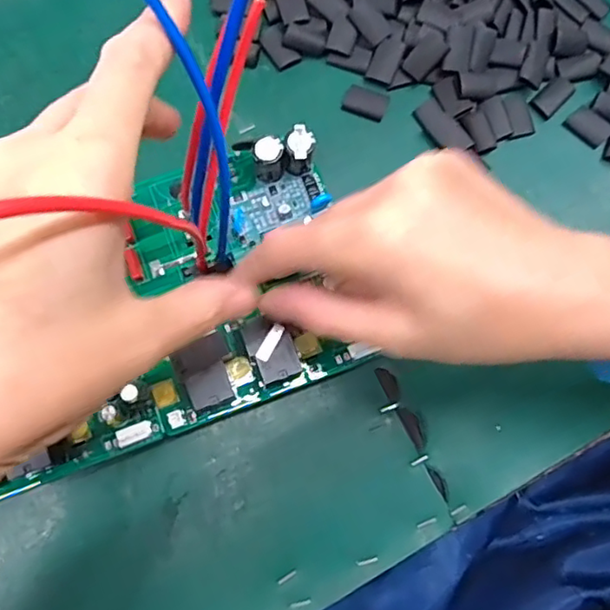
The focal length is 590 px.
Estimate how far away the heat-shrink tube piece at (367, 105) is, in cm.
34.5
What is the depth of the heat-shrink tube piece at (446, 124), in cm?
34.0
